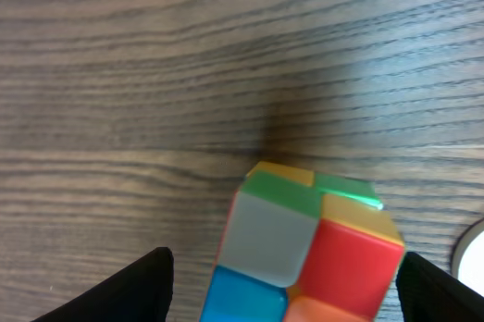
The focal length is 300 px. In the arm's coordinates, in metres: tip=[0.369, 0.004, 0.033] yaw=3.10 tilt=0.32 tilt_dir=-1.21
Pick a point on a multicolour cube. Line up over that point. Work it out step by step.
Multicolour cube: pixel (309, 257)
Going straight down, the gripper lands at: (284, 262)
Error right in the picture: about 0.008 m
Error up in the picture: about 0.005 m
Picture right, in the arm's axes = (cos(yaw), sin(yaw)) = (cos(3.10), sin(3.10)) = (-0.999, 0.042)
Picture up, in the arm's axes = (-sin(yaw), cos(yaw)) = (-0.042, -0.999)
Move = error right * picture right + error up * picture up = 0.008 * (-0.999, 0.042) + 0.005 * (-0.042, -0.999) = (-0.008, -0.005) m
New position = tip + move = (0.369, 0.004) + (-0.008, -0.005) = (0.361, -0.001) m
Distance to move = sqrt((-0.008)^2 + (-0.005)^2) = 0.009 m
Lined up to begin with (within 0.02 m)? 0.009 < 0.02, so yes
